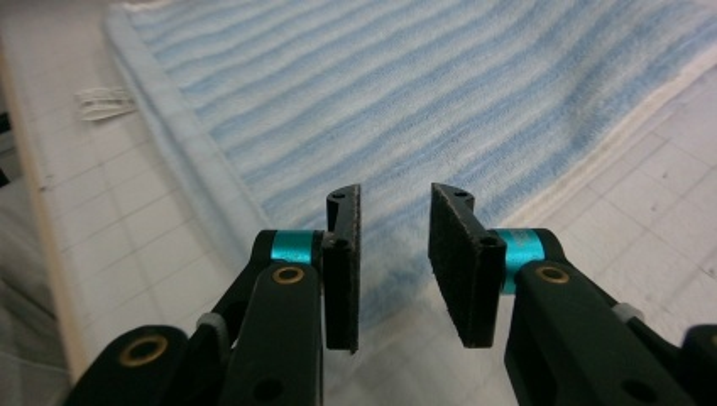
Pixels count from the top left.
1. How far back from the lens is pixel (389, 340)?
12.2 centimetres
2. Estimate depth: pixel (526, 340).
6.5 centimetres
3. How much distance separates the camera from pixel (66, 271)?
14.5 centimetres
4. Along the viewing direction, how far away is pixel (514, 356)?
7.0 centimetres
